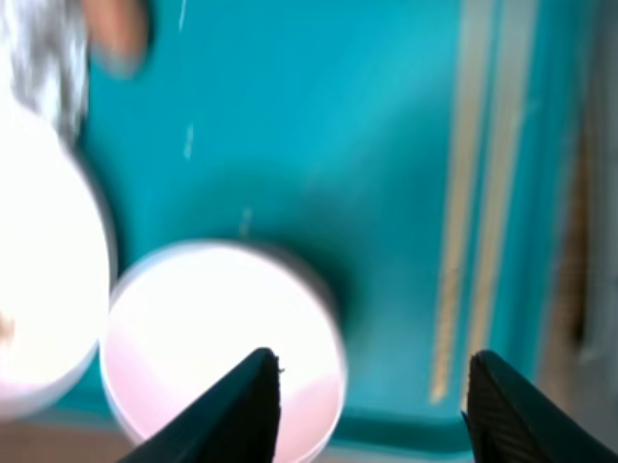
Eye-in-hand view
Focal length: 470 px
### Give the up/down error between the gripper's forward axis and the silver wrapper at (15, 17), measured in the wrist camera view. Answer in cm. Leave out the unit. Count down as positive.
-6.2

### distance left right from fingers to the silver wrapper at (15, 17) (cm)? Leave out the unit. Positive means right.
-16.2

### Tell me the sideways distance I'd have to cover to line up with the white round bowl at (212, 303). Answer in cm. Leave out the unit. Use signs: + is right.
-8.6

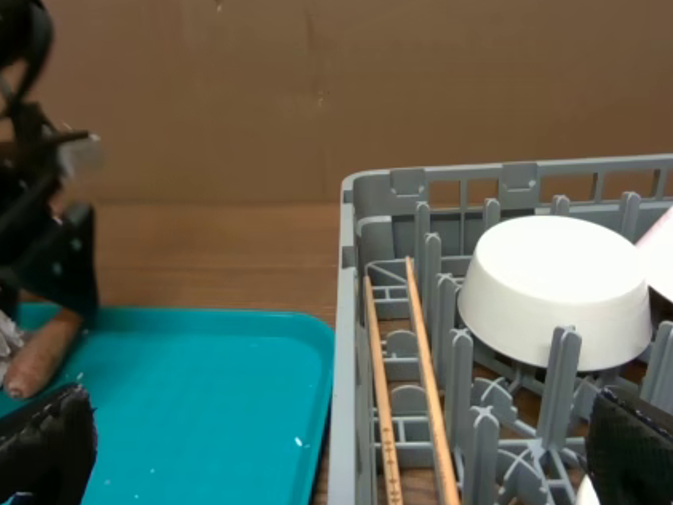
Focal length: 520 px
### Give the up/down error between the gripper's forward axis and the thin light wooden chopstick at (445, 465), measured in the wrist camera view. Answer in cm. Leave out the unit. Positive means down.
14.1

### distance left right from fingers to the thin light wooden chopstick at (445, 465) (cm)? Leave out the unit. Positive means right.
5.1

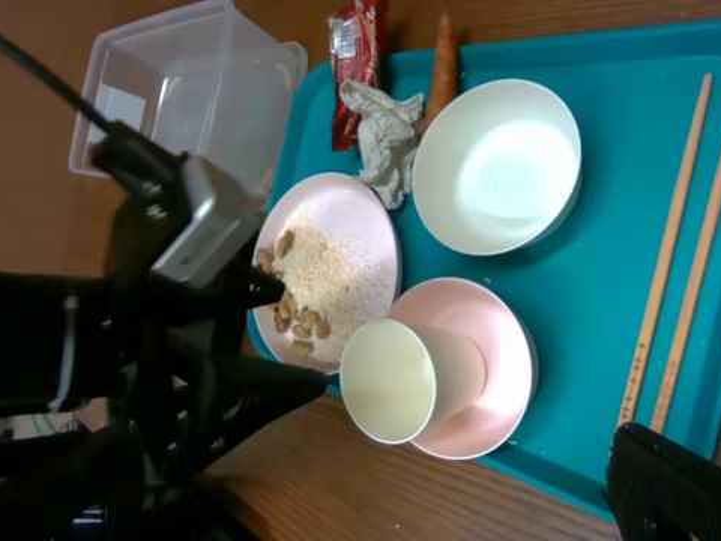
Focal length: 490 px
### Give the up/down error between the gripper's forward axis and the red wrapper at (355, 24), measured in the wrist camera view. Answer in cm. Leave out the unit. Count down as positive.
-8.9

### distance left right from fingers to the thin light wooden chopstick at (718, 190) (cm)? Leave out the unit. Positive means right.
19.7

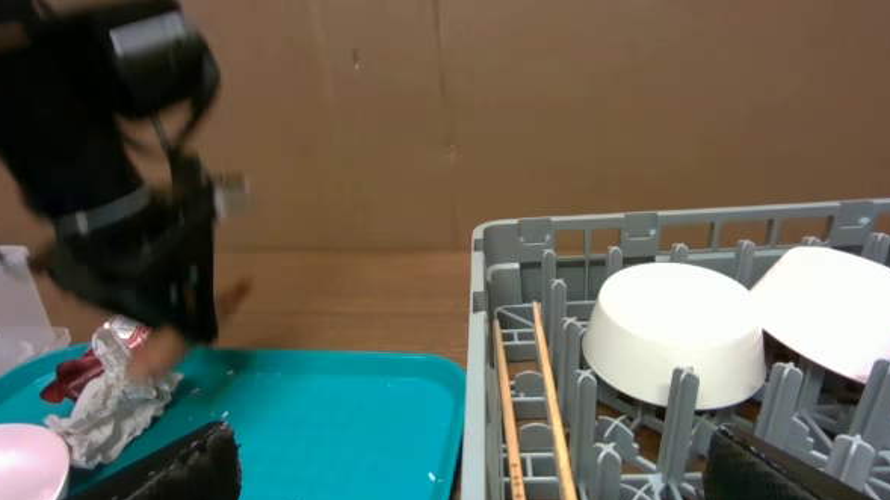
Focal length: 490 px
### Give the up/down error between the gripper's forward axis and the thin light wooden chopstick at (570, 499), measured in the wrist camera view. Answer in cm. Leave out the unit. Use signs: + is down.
14.0

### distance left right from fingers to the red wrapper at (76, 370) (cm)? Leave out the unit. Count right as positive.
-30.8

